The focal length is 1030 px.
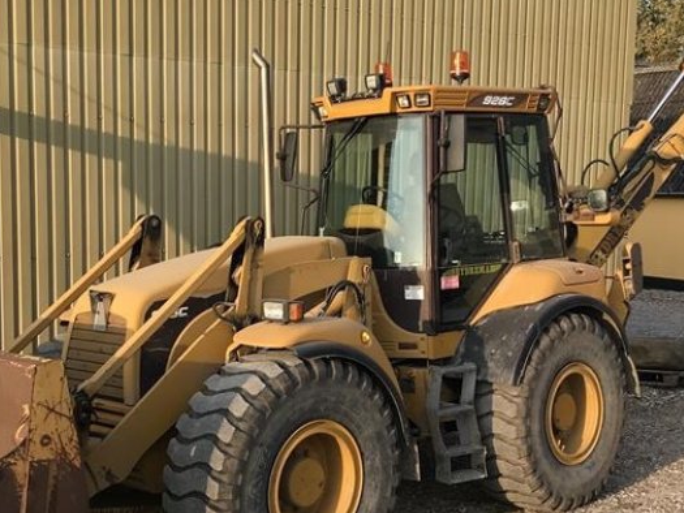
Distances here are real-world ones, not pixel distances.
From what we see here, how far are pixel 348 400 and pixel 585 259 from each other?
3011mm

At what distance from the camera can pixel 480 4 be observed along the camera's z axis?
37.1ft

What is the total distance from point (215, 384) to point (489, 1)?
7962mm

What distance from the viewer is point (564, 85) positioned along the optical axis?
1235 cm

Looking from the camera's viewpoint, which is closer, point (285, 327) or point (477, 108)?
point (285, 327)

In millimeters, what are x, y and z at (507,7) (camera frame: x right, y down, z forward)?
(1845, -2779, 11601)

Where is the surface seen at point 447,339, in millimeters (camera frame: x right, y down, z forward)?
(621, 487, 6031)

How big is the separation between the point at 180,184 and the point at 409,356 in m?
3.77

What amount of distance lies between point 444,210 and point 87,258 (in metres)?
3.71

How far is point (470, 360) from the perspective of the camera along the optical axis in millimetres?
6000

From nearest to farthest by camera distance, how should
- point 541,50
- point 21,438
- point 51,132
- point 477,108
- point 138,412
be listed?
1. point 21,438
2. point 138,412
3. point 477,108
4. point 51,132
5. point 541,50

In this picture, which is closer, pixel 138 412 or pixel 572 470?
pixel 138 412

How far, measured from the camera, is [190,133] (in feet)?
29.7

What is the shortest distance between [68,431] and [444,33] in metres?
7.96

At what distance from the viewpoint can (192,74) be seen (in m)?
9.00

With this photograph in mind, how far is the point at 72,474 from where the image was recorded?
3.95 metres

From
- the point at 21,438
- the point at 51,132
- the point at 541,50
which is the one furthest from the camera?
the point at 541,50

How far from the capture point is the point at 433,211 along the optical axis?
584cm

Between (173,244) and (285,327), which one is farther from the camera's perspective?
(173,244)

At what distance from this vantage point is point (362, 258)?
592 centimetres

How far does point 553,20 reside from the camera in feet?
39.7

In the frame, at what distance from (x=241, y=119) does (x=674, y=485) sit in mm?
4917

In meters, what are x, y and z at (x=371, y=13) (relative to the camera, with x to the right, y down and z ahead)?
(0.30, -2.42, 10.36)
